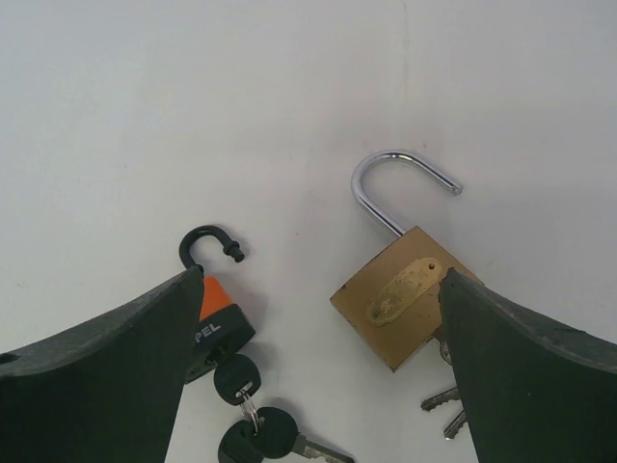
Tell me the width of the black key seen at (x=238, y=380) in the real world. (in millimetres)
22 millimeters

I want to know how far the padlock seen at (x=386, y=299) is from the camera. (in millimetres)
220 millimeters

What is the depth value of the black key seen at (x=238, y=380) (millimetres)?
207 millimeters

